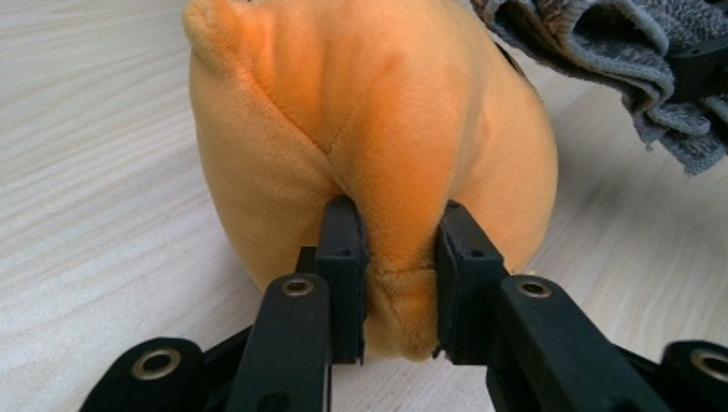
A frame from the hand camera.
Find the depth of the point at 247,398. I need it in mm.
I'd estimate 48 mm.
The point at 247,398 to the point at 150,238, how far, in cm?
~14.1 cm
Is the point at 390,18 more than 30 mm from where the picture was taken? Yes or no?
yes
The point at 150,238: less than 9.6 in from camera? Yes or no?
yes
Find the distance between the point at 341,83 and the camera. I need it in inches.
Approximately 3.3 in.
